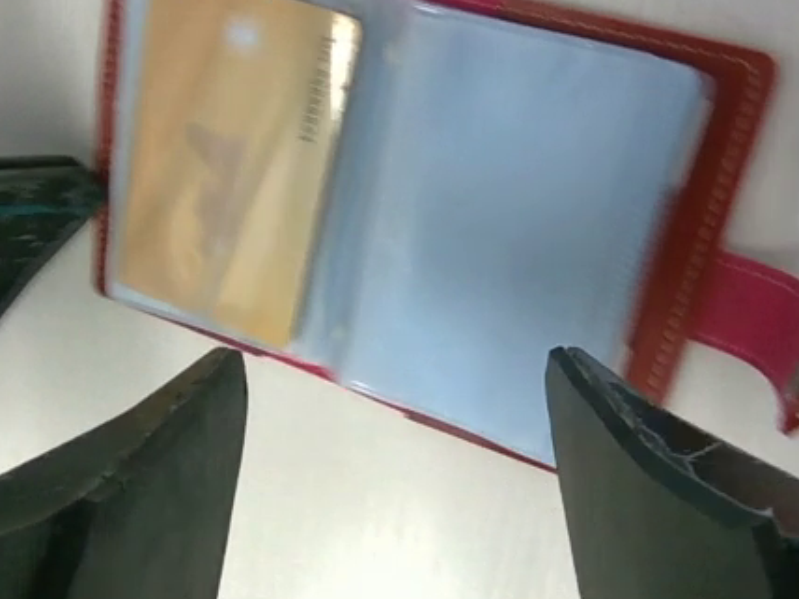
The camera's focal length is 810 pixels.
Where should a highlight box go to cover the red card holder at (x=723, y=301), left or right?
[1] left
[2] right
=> 2
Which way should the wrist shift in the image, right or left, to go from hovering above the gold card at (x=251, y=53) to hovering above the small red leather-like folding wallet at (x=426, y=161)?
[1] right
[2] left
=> 1
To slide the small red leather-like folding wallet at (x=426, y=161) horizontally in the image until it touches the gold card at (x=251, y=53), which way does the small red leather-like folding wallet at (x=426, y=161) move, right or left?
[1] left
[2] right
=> 1
